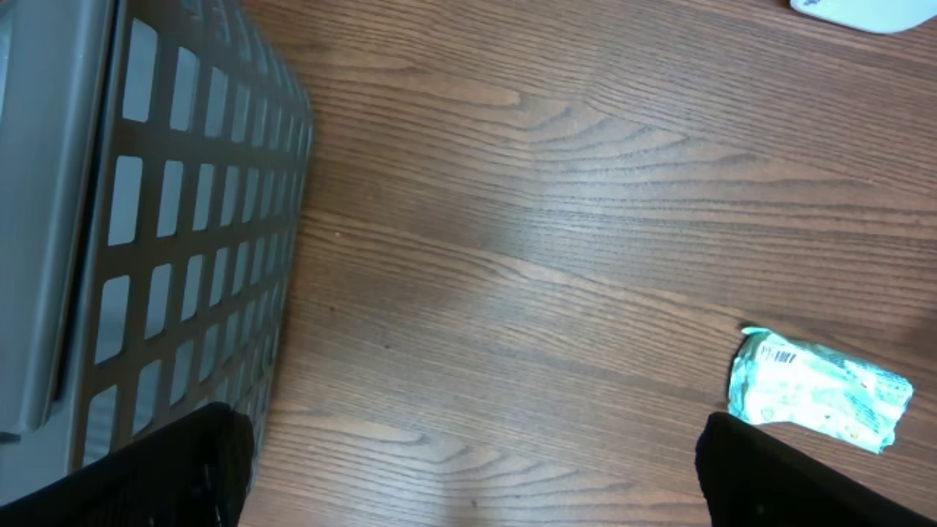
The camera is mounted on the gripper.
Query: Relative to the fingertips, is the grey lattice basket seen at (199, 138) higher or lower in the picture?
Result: Higher.
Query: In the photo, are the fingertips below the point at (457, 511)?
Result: No.
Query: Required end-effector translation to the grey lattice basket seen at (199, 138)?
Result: 9.7 centimeters left, 3.9 centimeters up, 10.1 centimeters forward.
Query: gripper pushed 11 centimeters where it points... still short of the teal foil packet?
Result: Yes.
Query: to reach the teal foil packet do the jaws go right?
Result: Yes.
